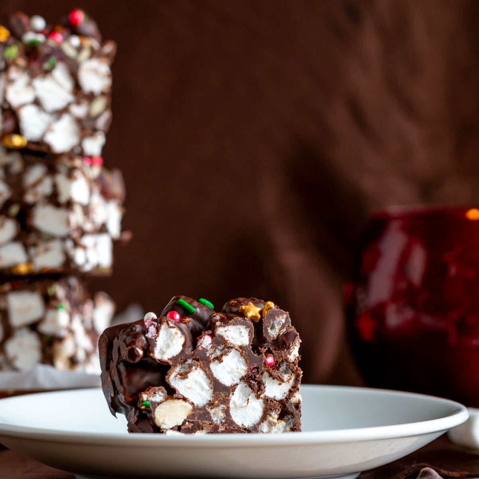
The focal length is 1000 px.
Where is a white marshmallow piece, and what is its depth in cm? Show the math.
Pixel: (54, 88)
Endpoints: (47, 111), (62, 62)
Apparent size = √((62 - 47)² + (111 - 62)²) = 51 px
True size ≈ 1.7 cm
Distance = focal length · true size / apparent size = 1000 · 1.7 / 51 = 33.3 cm
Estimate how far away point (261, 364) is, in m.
0.246
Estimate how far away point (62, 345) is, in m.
0.339
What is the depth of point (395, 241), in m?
0.344
